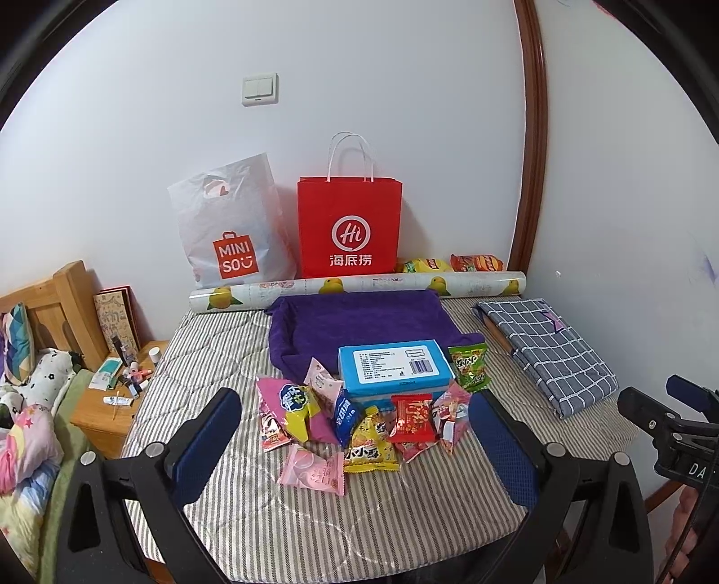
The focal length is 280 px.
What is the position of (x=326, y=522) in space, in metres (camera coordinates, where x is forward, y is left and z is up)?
(0.236, 0.031, -0.229)

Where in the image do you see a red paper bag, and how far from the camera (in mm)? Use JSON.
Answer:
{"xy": [349, 227], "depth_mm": 578}

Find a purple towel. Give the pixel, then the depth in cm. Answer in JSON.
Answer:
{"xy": [360, 321], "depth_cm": 56.3}

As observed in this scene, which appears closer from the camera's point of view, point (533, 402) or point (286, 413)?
point (286, 413)

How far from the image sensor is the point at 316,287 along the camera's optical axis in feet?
1.910

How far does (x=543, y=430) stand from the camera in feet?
1.075

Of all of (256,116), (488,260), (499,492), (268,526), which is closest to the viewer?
(268,526)

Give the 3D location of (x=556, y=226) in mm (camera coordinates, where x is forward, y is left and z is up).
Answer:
(636, -602, 256)

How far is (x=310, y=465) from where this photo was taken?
0.279 m

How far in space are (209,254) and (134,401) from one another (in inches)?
17.30

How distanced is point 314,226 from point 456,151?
45.4 centimetres

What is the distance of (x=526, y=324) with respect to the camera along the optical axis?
1.737 feet

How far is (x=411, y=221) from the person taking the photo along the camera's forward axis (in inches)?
28.38

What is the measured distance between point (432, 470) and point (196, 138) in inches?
32.38

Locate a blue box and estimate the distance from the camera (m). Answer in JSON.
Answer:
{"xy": [393, 371], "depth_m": 0.368}

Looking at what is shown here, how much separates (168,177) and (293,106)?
364 mm

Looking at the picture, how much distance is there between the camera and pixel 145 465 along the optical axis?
53 millimetres

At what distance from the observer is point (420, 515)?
242 millimetres

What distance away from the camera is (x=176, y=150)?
500 millimetres

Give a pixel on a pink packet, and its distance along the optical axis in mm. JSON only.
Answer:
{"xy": [315, 470], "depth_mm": 275}

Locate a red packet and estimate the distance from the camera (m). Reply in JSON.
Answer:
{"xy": [414, 418], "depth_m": 0.315}
